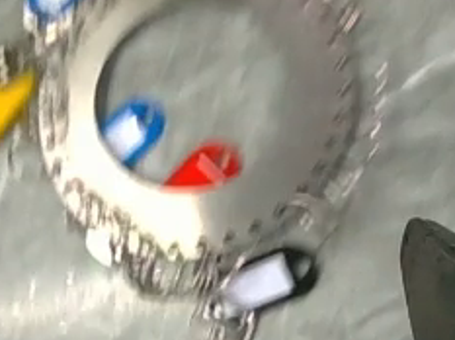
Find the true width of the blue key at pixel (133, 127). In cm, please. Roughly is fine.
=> Something like 3 centimetres.
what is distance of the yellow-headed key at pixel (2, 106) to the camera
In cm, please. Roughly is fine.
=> Roughly 36 centimetres from the viewpoint.
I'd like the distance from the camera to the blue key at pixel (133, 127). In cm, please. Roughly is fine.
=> Roughly 34 centimetres.
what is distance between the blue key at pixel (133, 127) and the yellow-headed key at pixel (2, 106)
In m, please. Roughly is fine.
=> 0.07 metres or so.
